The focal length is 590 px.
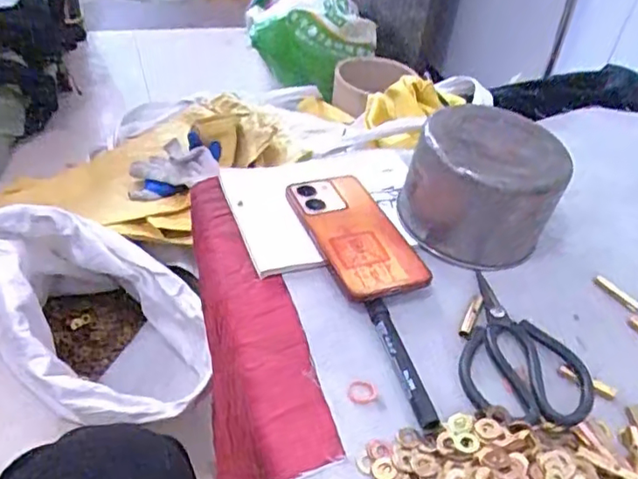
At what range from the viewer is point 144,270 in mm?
703

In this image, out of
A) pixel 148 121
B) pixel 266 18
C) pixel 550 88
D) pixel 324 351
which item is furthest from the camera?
pixel 266 18

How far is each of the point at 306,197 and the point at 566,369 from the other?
0.264 meters

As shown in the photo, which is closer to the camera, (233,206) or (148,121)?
(233,206)

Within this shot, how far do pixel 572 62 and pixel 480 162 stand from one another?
2.234ft

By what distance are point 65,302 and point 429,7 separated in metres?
1.145

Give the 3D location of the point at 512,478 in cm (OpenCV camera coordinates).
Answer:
(11.8, 14.6, 36.0)

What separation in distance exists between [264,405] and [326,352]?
6.4 cm

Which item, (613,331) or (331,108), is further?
(331,108)

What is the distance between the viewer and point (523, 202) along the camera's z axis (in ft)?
1.581

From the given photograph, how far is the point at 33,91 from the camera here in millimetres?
1018

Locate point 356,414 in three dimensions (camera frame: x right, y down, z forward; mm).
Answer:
(26, 122, 408)

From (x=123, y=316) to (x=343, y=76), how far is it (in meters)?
0.720

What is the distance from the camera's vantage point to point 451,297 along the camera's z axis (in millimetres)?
495

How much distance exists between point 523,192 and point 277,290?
21.6cm

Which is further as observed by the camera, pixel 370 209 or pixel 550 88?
pixel 550 88

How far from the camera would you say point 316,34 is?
1.379 meters

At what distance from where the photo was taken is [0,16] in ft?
2.766

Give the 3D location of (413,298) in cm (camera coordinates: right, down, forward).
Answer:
(7.8, 4.8, 48.2)

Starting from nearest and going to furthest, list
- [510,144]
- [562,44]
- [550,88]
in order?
1. [510,144]
2. [550,88]
3. [562,44]

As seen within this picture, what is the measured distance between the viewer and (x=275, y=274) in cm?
49.0

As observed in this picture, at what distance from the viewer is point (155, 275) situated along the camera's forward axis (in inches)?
27.71

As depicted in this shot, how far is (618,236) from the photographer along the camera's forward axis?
0.578m
